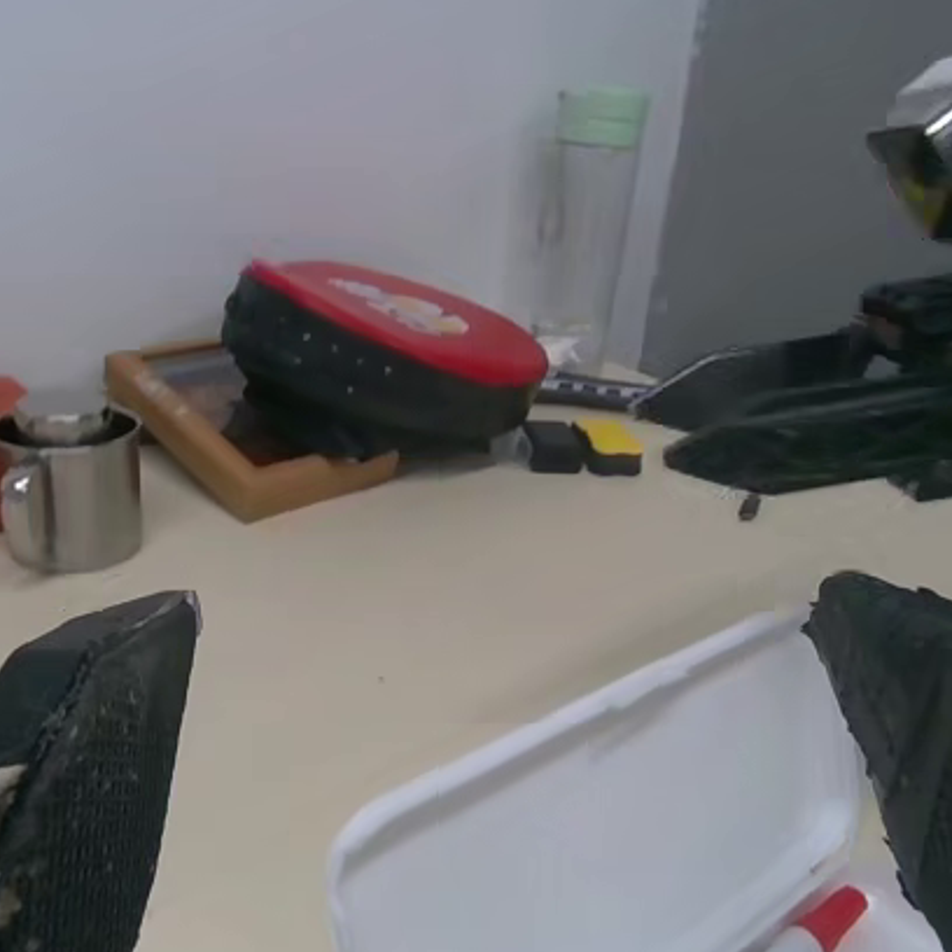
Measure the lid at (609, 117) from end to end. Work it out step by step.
True size ≈ 7.0 cm
Edges: (561, 113), (645, 120)
Size in pixels = √((645 - 561)² + (120 - 113)²) = 84 px
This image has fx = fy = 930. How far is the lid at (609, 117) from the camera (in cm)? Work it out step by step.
Distance = focal length × true size / size in pixels = 930 × 7.0 / 84 = 77.5 cm
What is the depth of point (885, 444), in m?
0.25
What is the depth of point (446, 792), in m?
0.21
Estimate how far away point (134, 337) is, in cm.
66.1
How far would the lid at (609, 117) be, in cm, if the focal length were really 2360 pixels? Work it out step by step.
Distance = focal length × true size / size in pixels = 2360 × 7.0 / 84 = 196.7 cm
